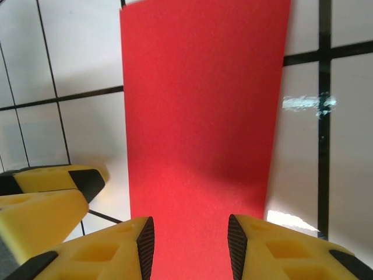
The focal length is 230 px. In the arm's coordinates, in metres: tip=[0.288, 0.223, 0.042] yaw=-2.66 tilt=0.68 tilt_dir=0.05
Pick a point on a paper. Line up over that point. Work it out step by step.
Paper: at (201, 116)
Going straight down, the gripper lands at: (227, 200)
Error right in the image ≈ -0.014 m
Error up in the image ≈ 0.042 m
Image right, in the arm's axes = (cos(yaw), sin(yaw)) = (cos(-2.66), sin(-2.66)) = (-0.886, -0.463)
Image up, in the arm's axes = (-sin(yaw), cos(yaw)) = (0.463, -0.886)
Move = error right × image right + error up × image up = -0.014 × (-0.886, -0.463) + 0.042 × (0.463, -0.886) = (0.032, -0.031) m
Goal = tip + move = (0.288, 0.223) + (0.032, -0.031) = (0.320, 0.192) m
Distance to move = √(0.032² + (-0.031)²) = 0.045 m
Lined up to begin with (within 0.02 m)? 0.045 ≥ 0.02, so no
